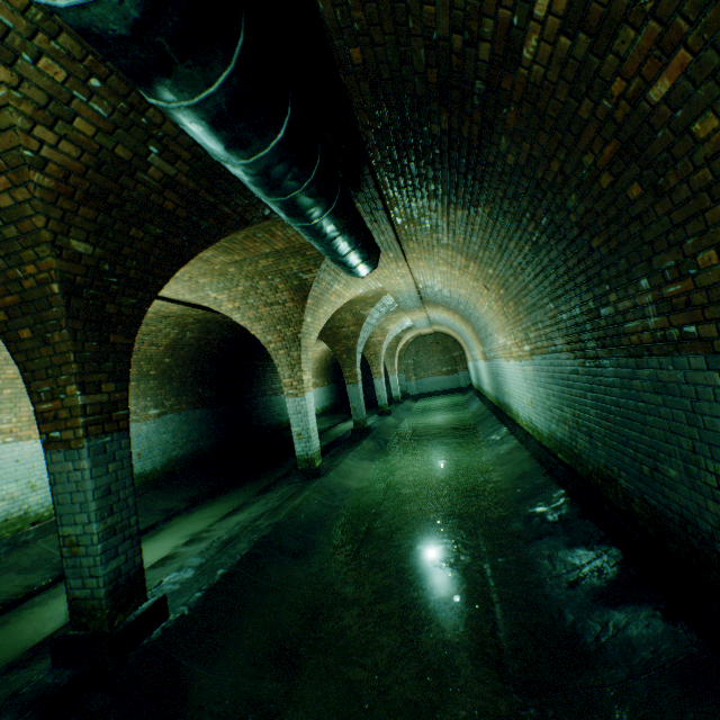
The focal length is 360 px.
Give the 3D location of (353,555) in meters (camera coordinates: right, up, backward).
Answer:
(-0.08, -2.67, -4.93)

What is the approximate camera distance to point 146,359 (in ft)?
31.8

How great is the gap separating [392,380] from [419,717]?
20.1 m

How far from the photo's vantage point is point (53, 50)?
2.09 meters

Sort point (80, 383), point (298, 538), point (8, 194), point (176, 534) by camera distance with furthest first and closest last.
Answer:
point (176, 534), point (298, 538), point (80, 383), point (8, 194)

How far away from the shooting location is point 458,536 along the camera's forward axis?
17.0 feet

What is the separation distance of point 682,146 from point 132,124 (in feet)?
11.4

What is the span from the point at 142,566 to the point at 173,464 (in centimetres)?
791

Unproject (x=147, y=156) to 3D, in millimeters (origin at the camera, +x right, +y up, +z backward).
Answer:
(-1733, 1659, -2941)

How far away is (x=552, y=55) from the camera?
2035 millimetres

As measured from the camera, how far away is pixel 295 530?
5.56 m

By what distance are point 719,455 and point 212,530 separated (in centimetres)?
719

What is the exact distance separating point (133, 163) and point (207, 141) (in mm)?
1406

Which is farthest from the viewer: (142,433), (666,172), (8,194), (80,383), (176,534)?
(142,433)

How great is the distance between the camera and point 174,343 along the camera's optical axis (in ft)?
33.8

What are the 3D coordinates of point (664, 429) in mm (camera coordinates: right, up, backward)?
(2226, -506, -2633)

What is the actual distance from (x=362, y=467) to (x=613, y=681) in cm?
692

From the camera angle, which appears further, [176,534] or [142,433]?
[142,433]

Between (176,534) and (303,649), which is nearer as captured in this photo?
(303,649)

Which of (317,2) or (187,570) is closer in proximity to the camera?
(317,2)

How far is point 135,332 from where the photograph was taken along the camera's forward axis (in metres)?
3.68

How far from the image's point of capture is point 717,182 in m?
1.67

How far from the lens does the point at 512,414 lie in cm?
955
